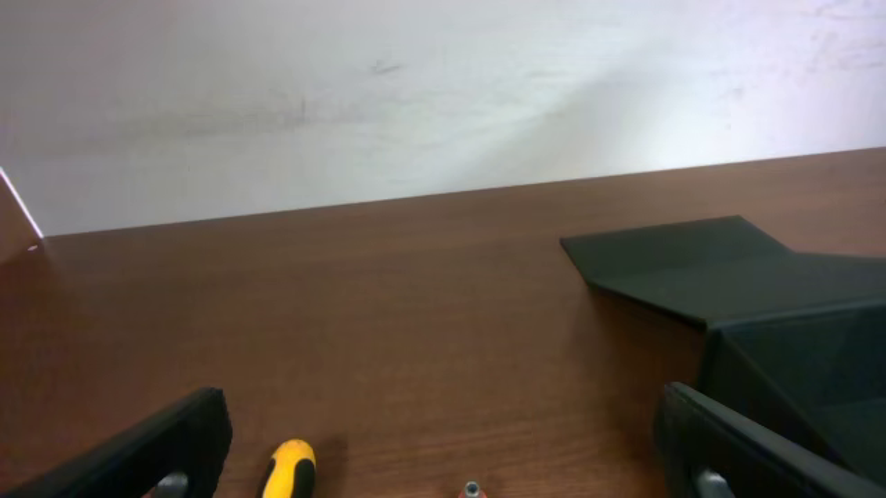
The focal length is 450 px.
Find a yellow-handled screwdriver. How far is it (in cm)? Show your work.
Location: (291, 472)
Endpoints: (269, 468), (314, 468)
Span in the image = 314 − 269 = 45 px
True span ≈ 2.4 cm
Depth = focal length × true span / span in the image = 450 × 2.4 / 45 = 24.0 cm
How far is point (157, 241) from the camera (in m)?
0.58
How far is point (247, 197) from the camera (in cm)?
62.1
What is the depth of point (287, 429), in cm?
30.3
